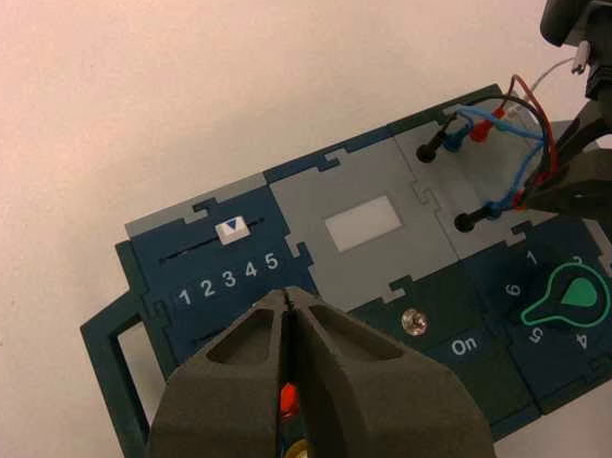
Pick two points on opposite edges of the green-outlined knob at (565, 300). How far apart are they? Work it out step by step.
Actual span ~ 4.1 cm
Endpoints: (564, 324), (567, 262)
Apparent span = sqrt((567 - 564)**2 + (324 - 262)**2) = 62 px
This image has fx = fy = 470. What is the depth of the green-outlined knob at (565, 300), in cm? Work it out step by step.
Distance = focal length * actual span / apparent span = 470 * 4.1 / 62 = 31.1 cm
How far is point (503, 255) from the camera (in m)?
0.33
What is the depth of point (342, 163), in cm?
33.7
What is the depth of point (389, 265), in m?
0.32
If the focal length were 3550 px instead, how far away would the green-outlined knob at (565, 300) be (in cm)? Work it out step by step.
Distance = focal length * actual span / apparent span = 3550 * 4.1 / 62 = 234.8 cm
